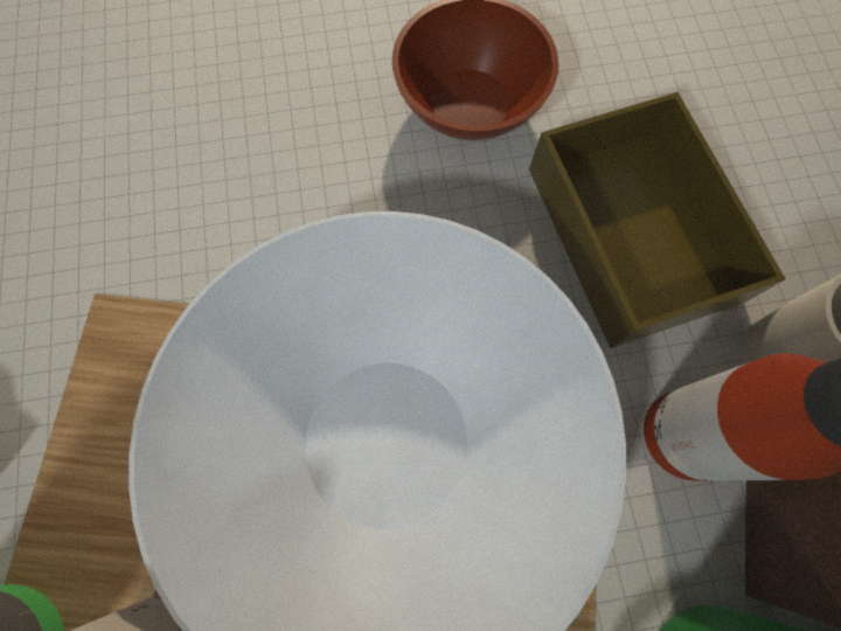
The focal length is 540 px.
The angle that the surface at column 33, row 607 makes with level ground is 89 deg.
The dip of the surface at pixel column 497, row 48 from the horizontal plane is 55 deg.
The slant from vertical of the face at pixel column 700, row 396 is 0 deg.
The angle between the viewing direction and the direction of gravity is 17 deg.
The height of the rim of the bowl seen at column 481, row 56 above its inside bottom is 3.6 cm.
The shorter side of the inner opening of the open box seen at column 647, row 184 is 7.8 cm.
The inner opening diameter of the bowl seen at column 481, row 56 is 9.0 cm.
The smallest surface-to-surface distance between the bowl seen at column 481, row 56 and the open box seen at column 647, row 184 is 1.1 cm.
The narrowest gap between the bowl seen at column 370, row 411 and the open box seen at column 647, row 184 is 3.9 cm.
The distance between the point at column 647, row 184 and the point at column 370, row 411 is 21.7 cm.
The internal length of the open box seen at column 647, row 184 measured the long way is 11.6 cm.
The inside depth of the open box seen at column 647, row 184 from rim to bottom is 3.4 cm.
